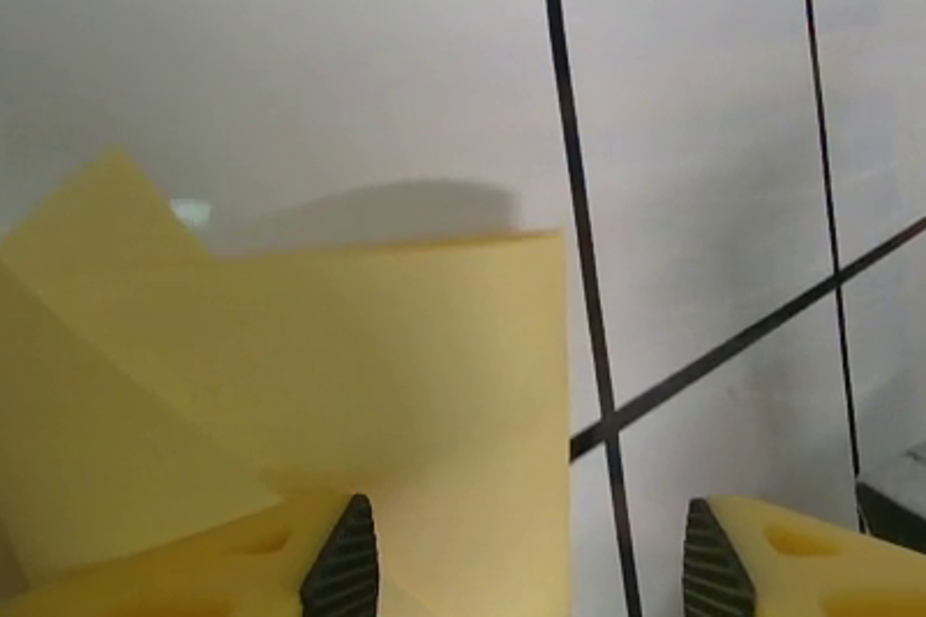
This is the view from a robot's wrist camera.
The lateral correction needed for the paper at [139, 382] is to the left.
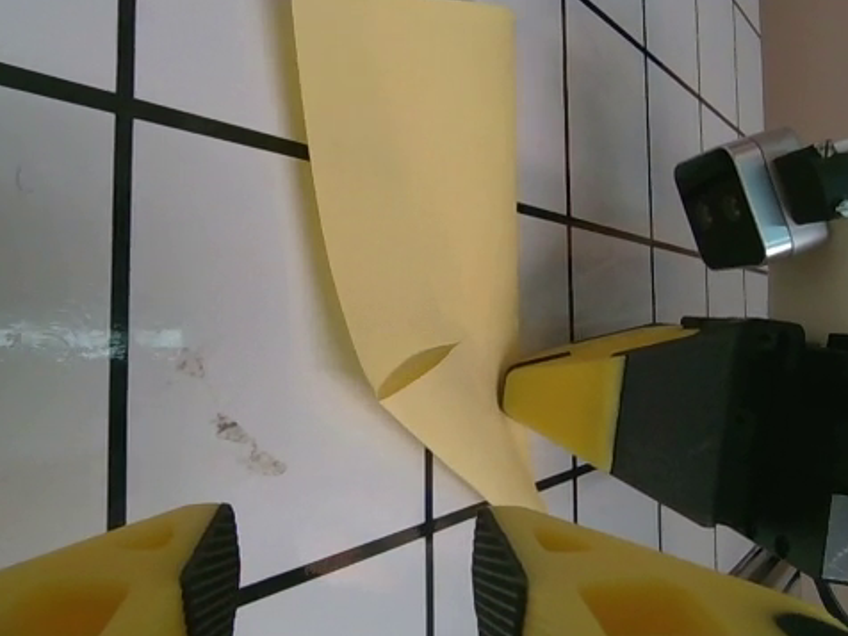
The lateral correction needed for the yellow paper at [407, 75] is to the right.
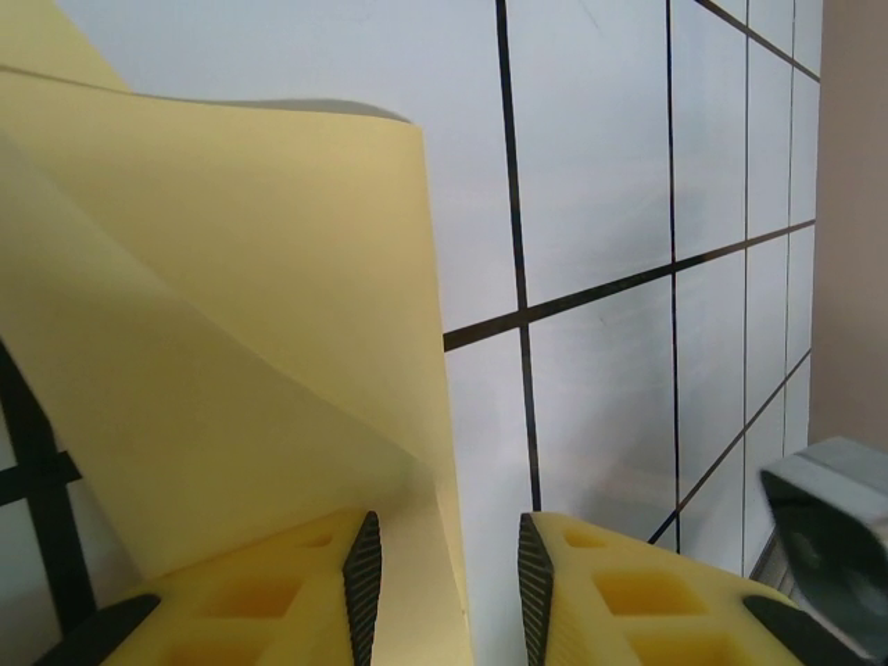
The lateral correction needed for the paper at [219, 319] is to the left.
